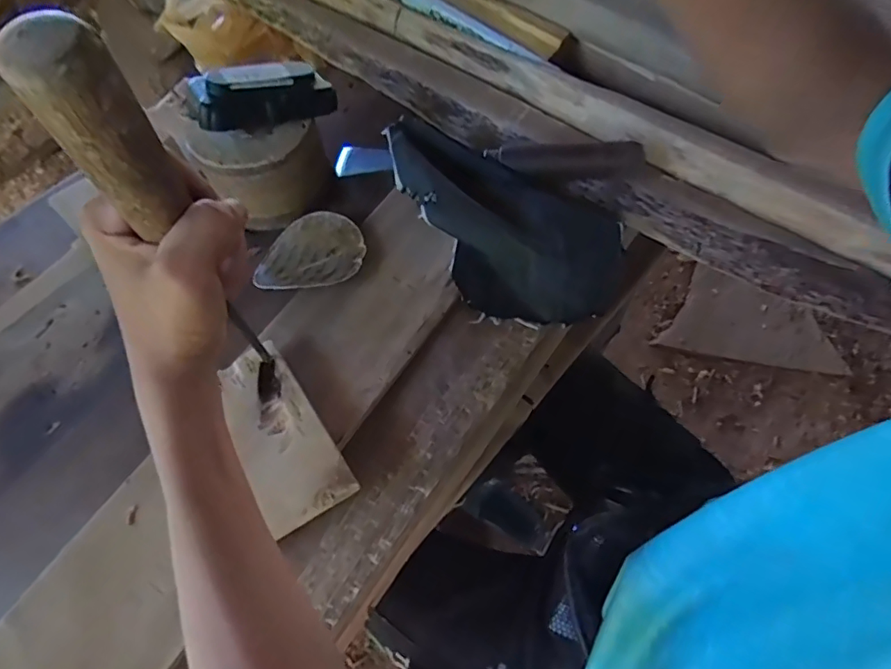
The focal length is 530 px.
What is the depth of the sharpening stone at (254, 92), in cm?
41.1
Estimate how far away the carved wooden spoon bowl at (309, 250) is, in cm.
43.3
